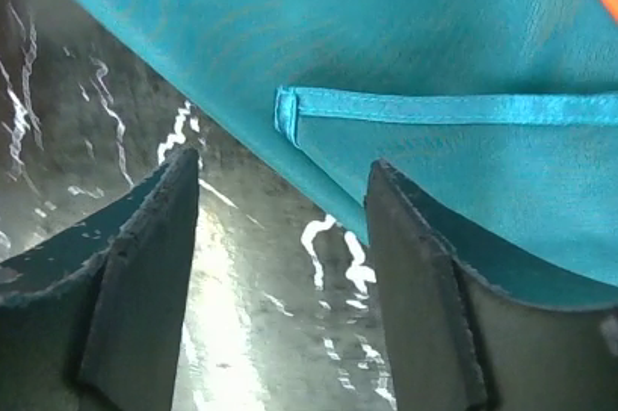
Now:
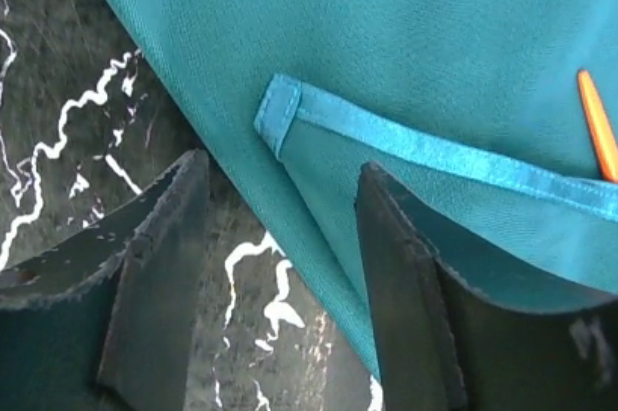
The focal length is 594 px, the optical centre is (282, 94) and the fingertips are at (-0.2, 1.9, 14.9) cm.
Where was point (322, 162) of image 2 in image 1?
[343, 147]
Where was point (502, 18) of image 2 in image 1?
out of view
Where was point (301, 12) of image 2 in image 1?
[298, 33]
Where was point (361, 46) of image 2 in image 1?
[356, 41]
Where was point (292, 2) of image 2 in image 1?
[288, 28]
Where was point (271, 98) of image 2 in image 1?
[278, 106]
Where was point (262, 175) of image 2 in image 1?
[302, 166]
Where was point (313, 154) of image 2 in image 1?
[331, 142]
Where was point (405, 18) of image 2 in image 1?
[390, 5]
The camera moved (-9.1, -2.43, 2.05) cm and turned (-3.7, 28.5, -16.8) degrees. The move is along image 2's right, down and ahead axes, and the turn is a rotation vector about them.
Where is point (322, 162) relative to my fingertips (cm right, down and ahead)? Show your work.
Same point in image 1: (343, 147)
Lens distortion: small
Without the rotation = (343, 147) rotated by (3.7, -28.5, 16.8) degrees = (25, 81)
Shift in x = 25 - 322 = -297 px
Pixels from centre = 25 - 282 = -257 px
Depth = (focal length * move right - pixels from centre * move ahead) / shift = (594 * (-9.1) - (-257) * 2.05) / (-297) = (-5405.4 - (-526.85)) / (-297) = -4878.55 / (-297) = 16.4 cm
Right of the camera = (x - centre x) * depth / focal length = (322 - 282) * 16.4 / 594 = 1.1 cm
Down from the camera = (y - centre y) * depth / focal length = (162 - 94) * 16.4 / 594 = 1.9 cm
Offset = (right, down, depth) - fingertips = (1.1, 1.9, 16.4) - (-0.2, 1.9, 14.9) = (1.3, 0.0, 1.5) cm
Between the fingers? maybe
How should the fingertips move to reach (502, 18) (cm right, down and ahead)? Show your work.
Same point in image 1: out of view, so can't triangulate
Depth by eye: about 18.5 cm
Right of the camera = (x - centre x) * depth / focal length = (502 - 282) * 18.5 / 594 = 6.9 cm
Down from the camera = (y - centre y) * depth / focal length = (18 - 94) * 18.5 / 594 = -2.4 cm
Offset = (right, down, depth) - fingertips = (6.9, -2.4, 18.5) - (-0.2, 1.9, 14.9) = (7.1, -4.3, 3.6) cm
Between the fingers? no
